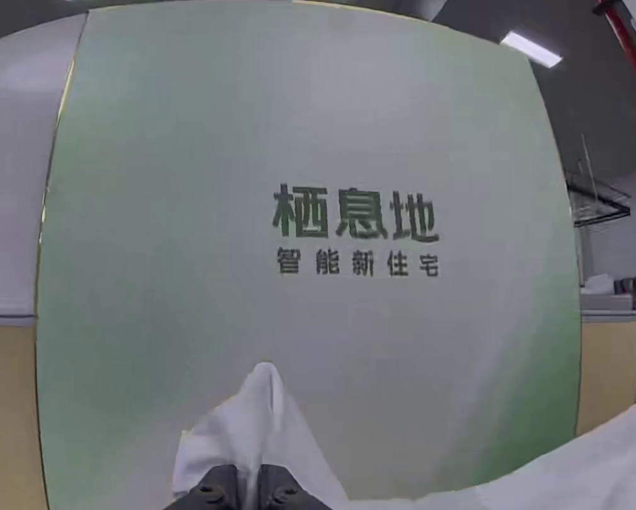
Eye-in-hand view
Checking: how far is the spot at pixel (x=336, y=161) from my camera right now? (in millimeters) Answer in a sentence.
From the viewpoint of this photo, the spot at pixel (x=336, y=161) is 648 millimeters away.
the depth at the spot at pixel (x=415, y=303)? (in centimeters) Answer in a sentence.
Seen from the camera, the spot at pixel (x=415, y=303) lies at a depth of 62.4 centimeters.
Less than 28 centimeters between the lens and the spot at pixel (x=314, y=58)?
No.
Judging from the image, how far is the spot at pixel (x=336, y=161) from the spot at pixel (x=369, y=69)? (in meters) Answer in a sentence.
The vector from the spot at pixel (x=336, y=161) to the spot at pixel (x=369, y=69) has a length of 0.248 meters.
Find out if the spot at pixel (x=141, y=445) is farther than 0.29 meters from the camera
Yes.
